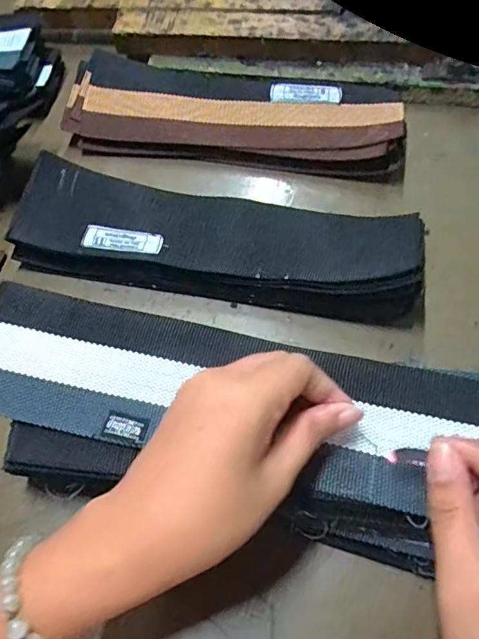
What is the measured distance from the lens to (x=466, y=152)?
1.431ft

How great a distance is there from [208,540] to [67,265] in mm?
247

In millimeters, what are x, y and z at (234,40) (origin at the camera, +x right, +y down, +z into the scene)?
(-5, -263, 471)

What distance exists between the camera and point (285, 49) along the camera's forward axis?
46.9 cm

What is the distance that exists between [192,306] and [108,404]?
12.1 cm

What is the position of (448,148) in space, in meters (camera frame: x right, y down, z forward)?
(0.183, -0.149, 0.437)

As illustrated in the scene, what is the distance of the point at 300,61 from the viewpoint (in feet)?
1.56

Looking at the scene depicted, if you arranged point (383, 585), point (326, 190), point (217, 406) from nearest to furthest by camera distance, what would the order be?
point (217, 406), point (383, 585), point (326, 190)

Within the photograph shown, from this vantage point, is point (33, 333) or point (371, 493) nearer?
point (371, 493)

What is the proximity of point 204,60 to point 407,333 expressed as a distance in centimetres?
32.8

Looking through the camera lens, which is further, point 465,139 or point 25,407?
point 465,139

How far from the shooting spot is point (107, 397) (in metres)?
0.27

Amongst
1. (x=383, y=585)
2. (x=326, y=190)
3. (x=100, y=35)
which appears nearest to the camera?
(x=383, y=585)

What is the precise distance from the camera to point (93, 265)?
0.38m

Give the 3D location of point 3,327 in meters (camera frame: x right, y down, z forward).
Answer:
(-0.134, 0.005, 0.285)

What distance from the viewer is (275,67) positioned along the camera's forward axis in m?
0.48

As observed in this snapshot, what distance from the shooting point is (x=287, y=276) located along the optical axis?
34.6cm

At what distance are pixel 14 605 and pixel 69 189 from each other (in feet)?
0.96

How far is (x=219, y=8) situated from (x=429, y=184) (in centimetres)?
26.7

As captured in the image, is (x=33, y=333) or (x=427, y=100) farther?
(x=427, y=100)

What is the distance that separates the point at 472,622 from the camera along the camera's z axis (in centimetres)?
19.4

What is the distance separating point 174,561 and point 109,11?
512 millimetres

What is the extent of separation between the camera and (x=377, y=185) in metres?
0.42
